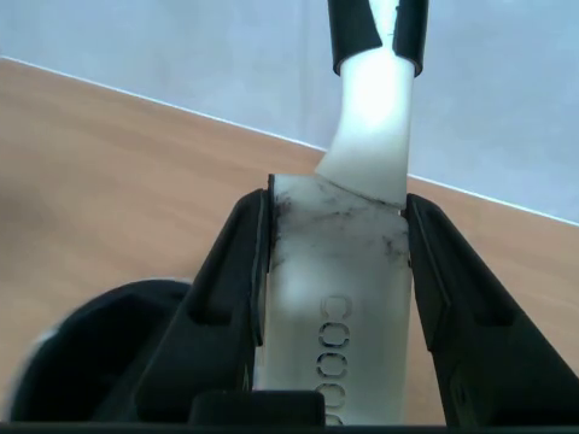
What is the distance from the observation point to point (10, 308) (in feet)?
1.65

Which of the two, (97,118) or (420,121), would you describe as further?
(97,118)

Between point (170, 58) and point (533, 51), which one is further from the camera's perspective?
point (170, 58)

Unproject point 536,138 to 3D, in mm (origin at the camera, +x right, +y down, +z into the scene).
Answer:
(312, -100, 479)

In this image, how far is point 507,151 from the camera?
1.668 feet

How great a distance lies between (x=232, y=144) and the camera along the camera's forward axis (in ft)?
2.43

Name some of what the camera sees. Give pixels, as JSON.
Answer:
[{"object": "knife", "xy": [339, 289]}]

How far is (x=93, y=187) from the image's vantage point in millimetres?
670

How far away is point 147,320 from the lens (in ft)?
0.92

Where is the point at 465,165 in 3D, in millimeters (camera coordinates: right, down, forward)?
(253, -74, 552)

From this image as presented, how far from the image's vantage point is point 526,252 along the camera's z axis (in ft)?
1.73

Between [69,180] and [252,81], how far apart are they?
1.171 feet

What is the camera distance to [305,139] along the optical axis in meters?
0.66

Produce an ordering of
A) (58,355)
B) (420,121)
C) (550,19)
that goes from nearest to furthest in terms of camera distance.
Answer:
(58,355), (550,19), (420,121)

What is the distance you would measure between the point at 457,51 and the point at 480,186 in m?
0.20

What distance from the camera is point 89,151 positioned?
0.75 metres

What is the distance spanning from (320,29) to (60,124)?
1.953 ft

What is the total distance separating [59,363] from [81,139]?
2.087 feet
